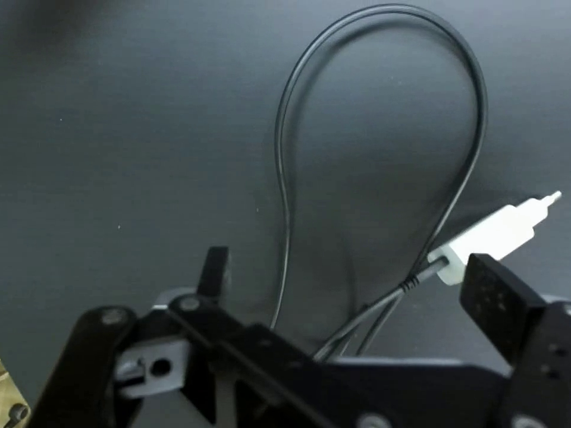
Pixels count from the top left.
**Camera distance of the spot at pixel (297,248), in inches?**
13.7 inches

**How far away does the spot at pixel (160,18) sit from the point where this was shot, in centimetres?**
30.5 centimetres

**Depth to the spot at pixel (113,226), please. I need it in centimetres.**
37.2 centimetres

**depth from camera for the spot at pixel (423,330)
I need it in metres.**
0.354 metres

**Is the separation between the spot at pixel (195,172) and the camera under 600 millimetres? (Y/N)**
Y

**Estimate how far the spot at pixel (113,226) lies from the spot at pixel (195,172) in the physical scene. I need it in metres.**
0.096 metres

